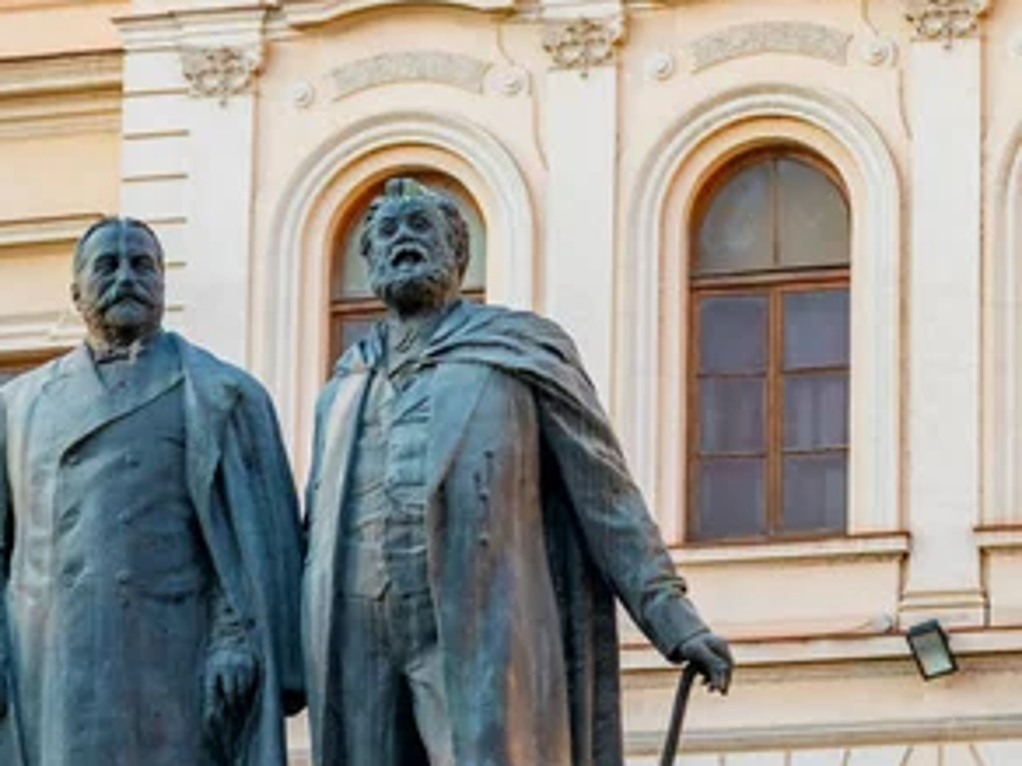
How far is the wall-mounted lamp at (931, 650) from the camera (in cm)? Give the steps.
Opposite edges: (921, 621), (942, 679)
True size ≈ 30.1 cm
Size in the image = sqrt((942 - 921)^2 + (679 - 621)^2) = 62 px
Focal length ≈ 6170 px
Distance = focal length * true size / size in the image = 6170 * 30.1 / 62 = 2995.4 cm
